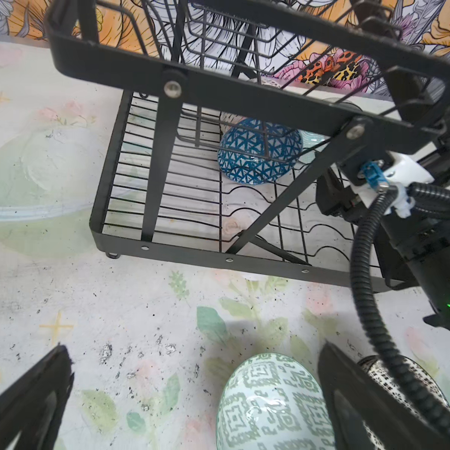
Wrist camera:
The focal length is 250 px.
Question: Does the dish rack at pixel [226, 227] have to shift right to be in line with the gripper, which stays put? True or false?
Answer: false

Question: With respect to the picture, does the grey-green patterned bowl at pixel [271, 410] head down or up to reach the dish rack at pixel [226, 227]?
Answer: up

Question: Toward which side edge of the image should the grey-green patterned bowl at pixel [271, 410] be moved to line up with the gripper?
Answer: left

